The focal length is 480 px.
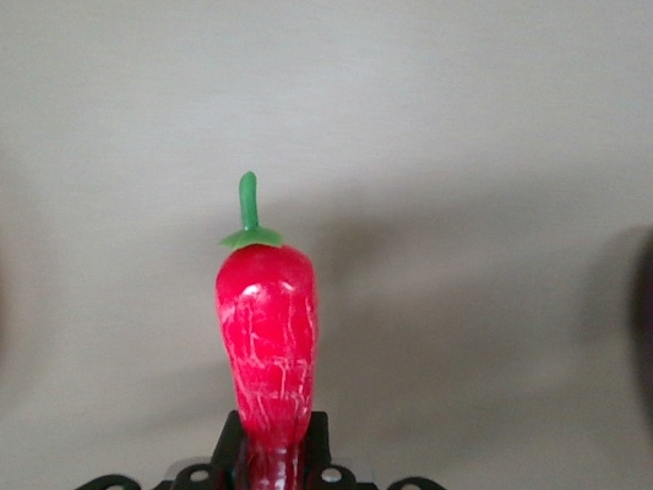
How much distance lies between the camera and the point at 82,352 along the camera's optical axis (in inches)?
8.96

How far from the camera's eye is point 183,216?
217 millimetres

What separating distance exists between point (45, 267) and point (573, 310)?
0.250m

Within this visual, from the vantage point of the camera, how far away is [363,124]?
211mm

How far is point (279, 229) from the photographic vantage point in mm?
218

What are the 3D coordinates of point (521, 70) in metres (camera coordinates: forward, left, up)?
(0.207, -0.083, 0.074)

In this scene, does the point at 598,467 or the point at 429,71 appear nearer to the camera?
the point at 429,71

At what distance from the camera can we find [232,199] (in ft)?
0.708

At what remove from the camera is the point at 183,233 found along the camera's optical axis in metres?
0.218

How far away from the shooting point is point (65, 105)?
21.0 centimetres

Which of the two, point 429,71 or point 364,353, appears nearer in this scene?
point 429,71

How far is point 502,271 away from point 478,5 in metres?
0.115

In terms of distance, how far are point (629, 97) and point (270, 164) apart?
0.156 metres

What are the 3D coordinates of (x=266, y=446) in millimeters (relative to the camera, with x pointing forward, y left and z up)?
(128, 17, -55)

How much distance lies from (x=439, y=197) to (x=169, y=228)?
124mm

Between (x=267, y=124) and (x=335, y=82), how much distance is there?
3.4 cm

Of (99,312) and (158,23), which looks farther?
(99,312)

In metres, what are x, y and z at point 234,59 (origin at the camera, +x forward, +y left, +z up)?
(0.206, 0.040, 0.080)

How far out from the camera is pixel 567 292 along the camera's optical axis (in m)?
0.221

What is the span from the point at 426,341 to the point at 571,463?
0.318 ft

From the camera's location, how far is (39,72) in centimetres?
20.8
